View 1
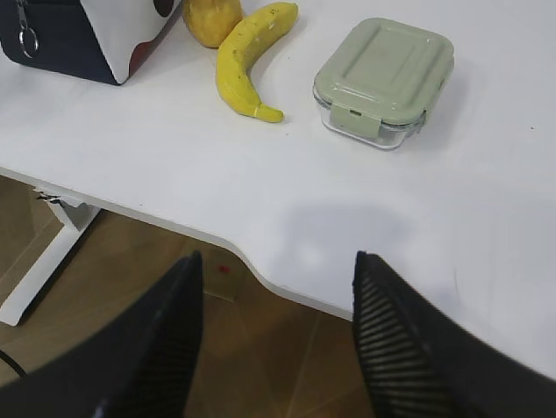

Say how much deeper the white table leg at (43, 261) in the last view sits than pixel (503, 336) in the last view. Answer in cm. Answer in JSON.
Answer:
{"result_cm": 91.9}
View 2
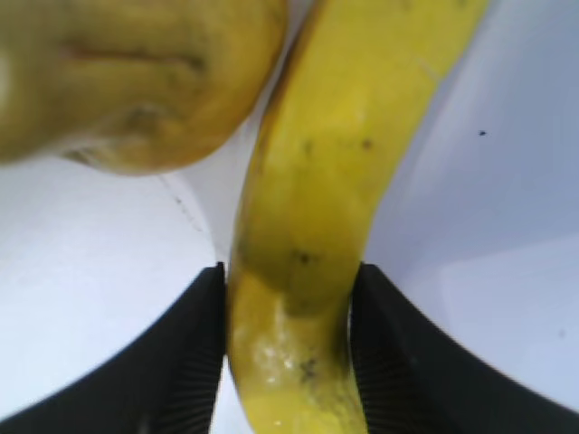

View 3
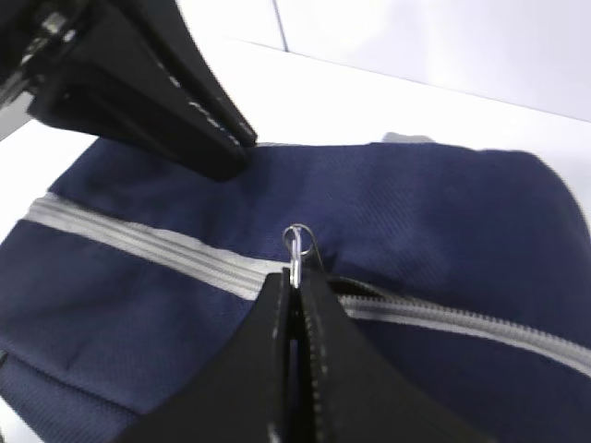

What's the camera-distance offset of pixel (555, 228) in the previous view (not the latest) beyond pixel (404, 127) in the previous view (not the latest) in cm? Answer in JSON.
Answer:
{"result_cm": 3.8}
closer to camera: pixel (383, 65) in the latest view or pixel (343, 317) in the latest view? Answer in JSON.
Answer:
{"result": "pixel (343, 317) in the latest view"}
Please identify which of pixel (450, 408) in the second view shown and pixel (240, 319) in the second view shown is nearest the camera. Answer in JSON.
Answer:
{"result": "pixel (450, 408) in the second view shown"}
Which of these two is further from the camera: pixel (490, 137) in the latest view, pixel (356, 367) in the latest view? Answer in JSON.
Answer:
{"result": "pixel (490, 137) in the latest view"}
